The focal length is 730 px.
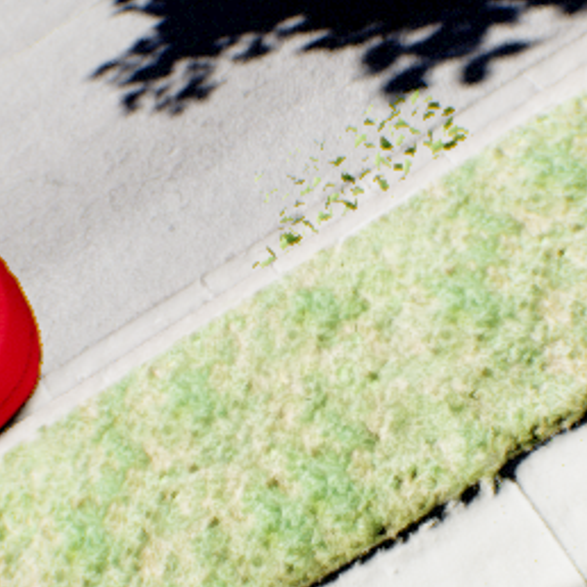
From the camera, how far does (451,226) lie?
184 inches

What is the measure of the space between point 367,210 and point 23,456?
9.17 feet

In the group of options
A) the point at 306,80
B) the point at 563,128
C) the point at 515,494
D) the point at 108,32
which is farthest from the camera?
the point at 108,32

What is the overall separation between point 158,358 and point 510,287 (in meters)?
2.29

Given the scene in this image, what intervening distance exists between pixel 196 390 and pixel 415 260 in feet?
5.22

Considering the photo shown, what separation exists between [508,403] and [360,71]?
10.5 feet

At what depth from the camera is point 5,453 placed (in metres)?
4.82

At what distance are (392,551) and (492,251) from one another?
1922 millimetres

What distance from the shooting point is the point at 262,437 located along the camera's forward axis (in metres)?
4.21

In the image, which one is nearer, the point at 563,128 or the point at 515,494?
the point at 515,494

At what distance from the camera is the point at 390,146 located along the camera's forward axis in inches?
212

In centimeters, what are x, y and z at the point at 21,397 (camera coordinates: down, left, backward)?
(69, 173, -468)

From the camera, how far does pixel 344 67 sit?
240 inches

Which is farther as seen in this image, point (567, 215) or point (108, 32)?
point (108, 32)

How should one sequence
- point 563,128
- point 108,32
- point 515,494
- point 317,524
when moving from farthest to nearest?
1. point 108,32
2. point 563,128
3. point 317,524
4. point 515,494

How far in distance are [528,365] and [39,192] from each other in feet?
14.7

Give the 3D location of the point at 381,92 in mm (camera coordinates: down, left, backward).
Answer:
(-1452, -675, -5797)

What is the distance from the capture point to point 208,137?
20.3ft

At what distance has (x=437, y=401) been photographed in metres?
3.97

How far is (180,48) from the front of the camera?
277 inches

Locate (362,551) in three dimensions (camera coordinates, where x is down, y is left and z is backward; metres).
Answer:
(1.35, -0.37, -3.61)

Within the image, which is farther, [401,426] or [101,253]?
[101,253]

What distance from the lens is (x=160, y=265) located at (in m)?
5.53
